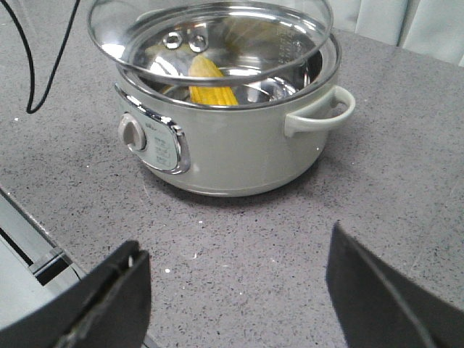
If the lid got shoved toward the round knob, would it move to the right from the camera's view? No.
Reading the photo as a north-up map, which of the lid or the round knob would you reach first when walking in from its northern edge? The lid.
Going from the top of the image toward the bottom, which do you get to later: the round knob or the lid? The round knob.
Mirror this picture across its horizontal midline: is the round knob now right or left of centre? Left.
